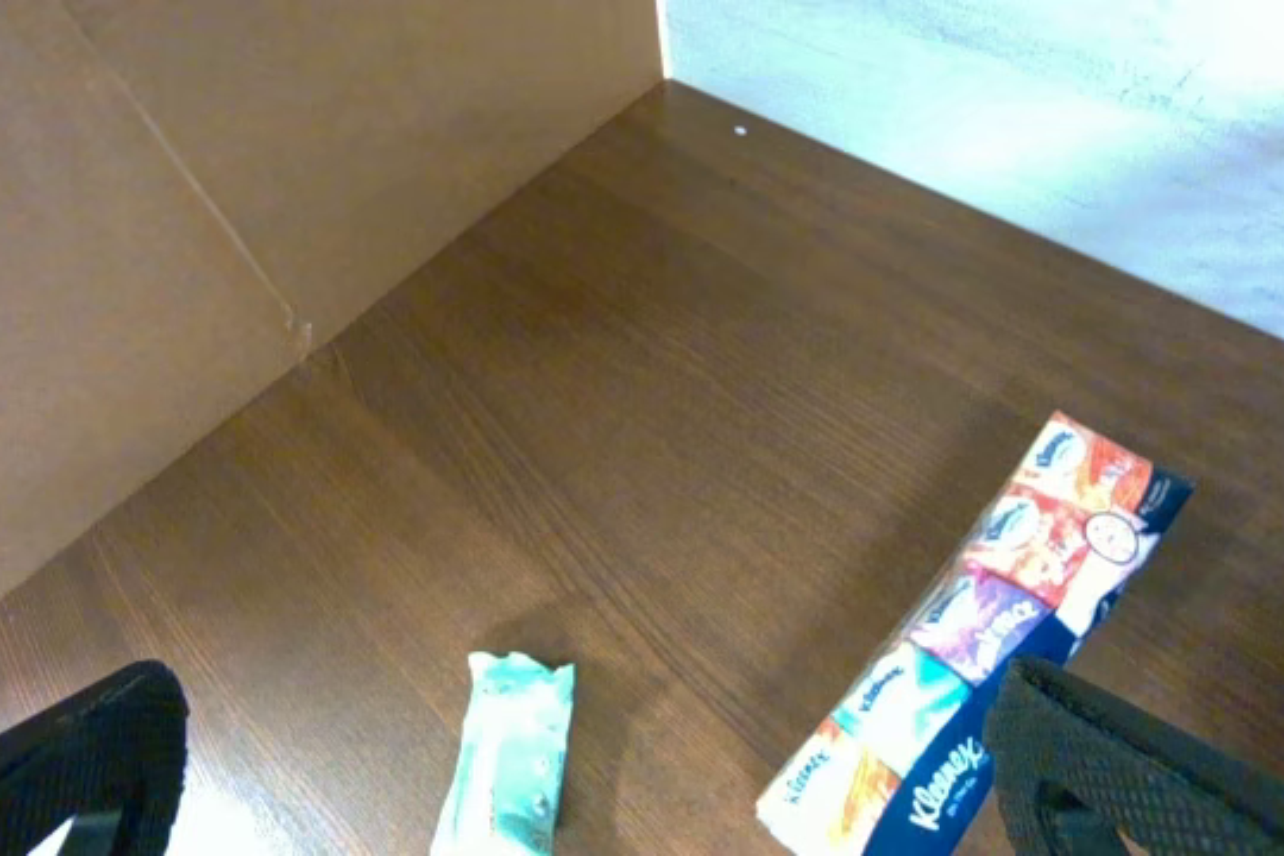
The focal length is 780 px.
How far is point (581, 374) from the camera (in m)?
0.563
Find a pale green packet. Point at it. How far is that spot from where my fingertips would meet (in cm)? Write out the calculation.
Where the fingertips would meet: pixel (609, 703), depth ≈ 9.5 cm
Pale green packet: pixel (498, 821), depth ≈ 36.6 cm
Forward = object depth - fingertip depth = 36.6 - 9.5 = 27.1 cm
Right of the fingertips ≈ -5.6 cm
Down from the fingertips ≈ 15.3 cm
Straight-line distance = √(forward² + right² + down²) = √(27.1² + (-5.6)² + 15.3²) = 31.6 cm
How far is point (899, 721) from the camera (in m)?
0.349
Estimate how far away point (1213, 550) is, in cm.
42.4
